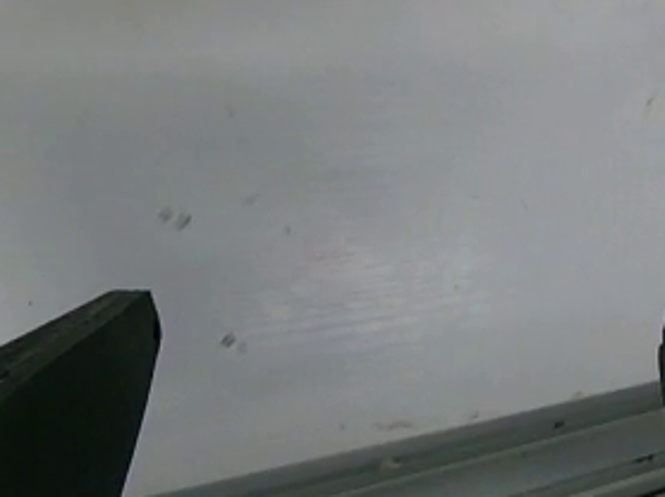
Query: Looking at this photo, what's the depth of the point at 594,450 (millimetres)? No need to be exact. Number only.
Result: 354
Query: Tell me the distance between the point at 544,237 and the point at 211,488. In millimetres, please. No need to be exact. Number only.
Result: 132
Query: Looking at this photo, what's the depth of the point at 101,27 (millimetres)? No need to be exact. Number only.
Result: 236
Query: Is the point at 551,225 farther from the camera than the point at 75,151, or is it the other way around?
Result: point at 551,225
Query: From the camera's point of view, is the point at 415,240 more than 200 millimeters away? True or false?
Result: True
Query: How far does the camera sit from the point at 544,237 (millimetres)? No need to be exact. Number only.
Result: 309
